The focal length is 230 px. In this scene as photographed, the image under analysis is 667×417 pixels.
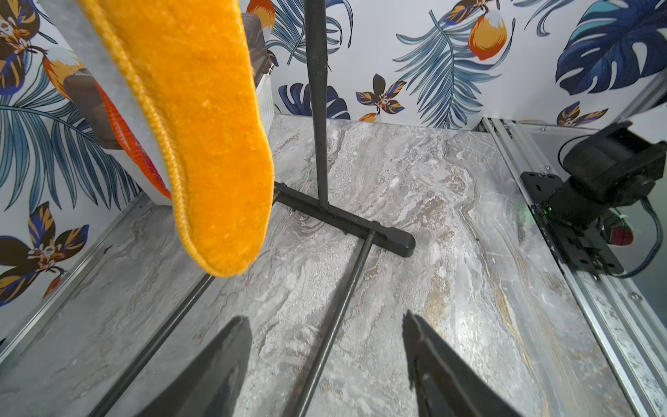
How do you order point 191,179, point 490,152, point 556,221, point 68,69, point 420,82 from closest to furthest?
point 191,179, point 68,69, point 556,221, point 490,152, point 420,82

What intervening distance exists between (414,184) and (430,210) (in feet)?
0.219

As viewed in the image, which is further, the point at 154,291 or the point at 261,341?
the point at 154,291

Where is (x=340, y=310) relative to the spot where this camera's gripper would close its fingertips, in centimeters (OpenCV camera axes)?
(1.5, 8.5, 20.2)

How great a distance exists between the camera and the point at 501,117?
62.0 centimetres

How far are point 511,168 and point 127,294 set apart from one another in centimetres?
72.5

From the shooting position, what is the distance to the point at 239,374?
3.39 inches

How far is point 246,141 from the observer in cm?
15.0

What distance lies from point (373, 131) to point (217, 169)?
0.499 m

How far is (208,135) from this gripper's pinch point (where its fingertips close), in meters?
0.116

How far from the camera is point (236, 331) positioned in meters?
0.083

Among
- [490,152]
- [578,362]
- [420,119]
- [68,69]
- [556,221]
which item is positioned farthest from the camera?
[420,119]

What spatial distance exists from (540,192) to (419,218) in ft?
0.810

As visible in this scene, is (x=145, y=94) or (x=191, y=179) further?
(x=191, y=179)

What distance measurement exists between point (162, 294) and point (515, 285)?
19.96 inches

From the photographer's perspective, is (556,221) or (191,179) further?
(556,221)

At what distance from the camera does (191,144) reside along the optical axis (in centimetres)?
13.2

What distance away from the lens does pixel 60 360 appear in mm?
277

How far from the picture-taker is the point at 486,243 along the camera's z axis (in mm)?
385

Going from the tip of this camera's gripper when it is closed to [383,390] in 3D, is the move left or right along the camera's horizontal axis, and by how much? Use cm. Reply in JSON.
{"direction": "right", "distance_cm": 6.1}

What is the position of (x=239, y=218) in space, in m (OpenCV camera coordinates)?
(-0.066, 0.015, 0.174)

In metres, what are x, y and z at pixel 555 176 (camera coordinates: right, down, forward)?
(0.458, -0.039, 0.470)

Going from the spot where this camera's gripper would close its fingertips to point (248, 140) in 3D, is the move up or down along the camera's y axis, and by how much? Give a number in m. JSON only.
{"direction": "up", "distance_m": 0.085}

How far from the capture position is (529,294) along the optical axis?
0.331 metres

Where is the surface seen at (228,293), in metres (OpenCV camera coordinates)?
(-0.142, 0.127, 0.330)

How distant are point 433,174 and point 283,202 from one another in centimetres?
31.3

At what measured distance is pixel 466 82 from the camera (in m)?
0.576
